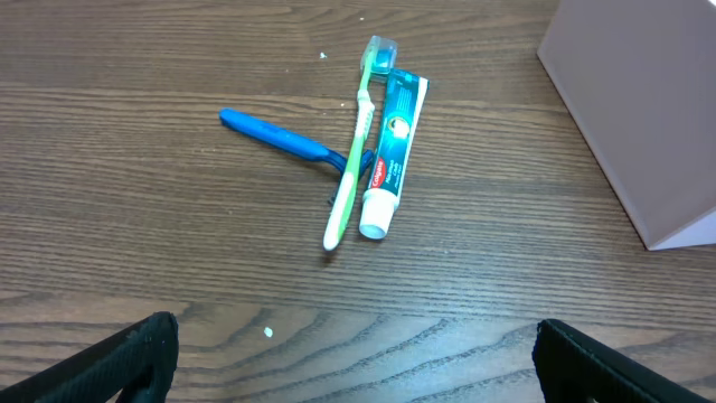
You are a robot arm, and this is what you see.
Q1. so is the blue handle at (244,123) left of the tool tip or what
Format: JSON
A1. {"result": true}

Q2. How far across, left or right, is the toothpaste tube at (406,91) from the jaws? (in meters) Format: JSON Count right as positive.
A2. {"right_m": 0.034}

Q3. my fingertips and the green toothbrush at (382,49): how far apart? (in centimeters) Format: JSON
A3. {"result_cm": 24.4}

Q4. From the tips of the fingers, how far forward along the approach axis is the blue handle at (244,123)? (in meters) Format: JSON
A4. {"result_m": 0.173}

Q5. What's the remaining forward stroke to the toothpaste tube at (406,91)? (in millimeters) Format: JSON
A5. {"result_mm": 196}

